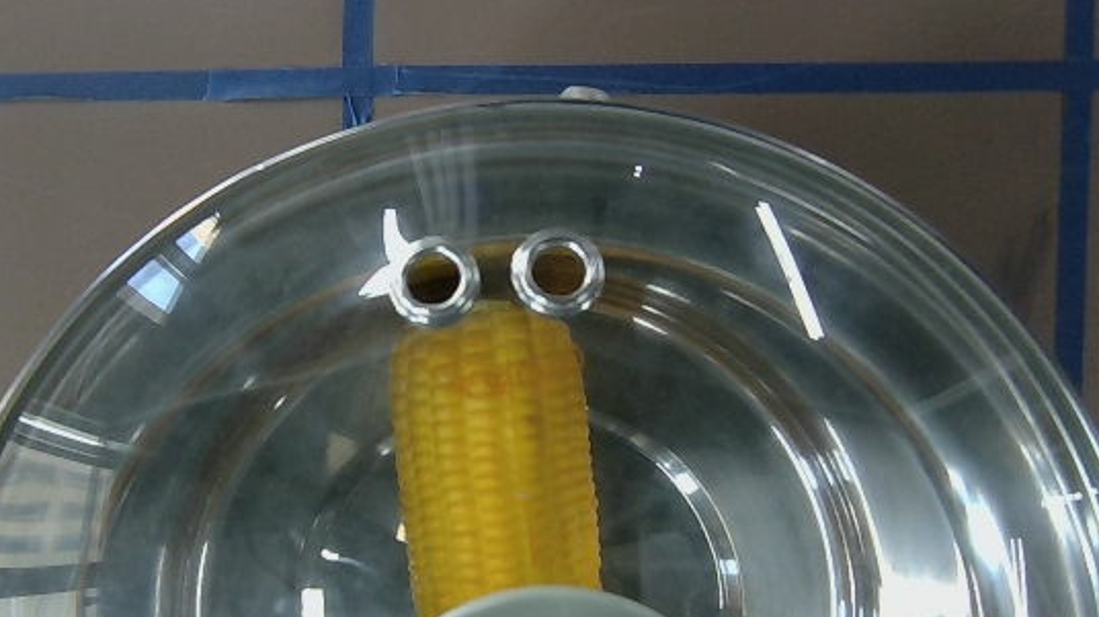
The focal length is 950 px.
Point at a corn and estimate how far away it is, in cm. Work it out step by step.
Location: (489, 406)
Opposite edges: (397, 468), (589, 447)
Size in the image = √((589 − 397)² + (468 − 447)²) = 193 px
True size ≈ 4.9 cm
Depth = focal length × true size / size in the image = 950 × 4.9 / 193 = 24.1 cm
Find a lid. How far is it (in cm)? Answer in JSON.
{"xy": [858, 488], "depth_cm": 24.8}
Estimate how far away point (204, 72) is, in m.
0.32
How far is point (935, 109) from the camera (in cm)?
31.8
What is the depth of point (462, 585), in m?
0.23
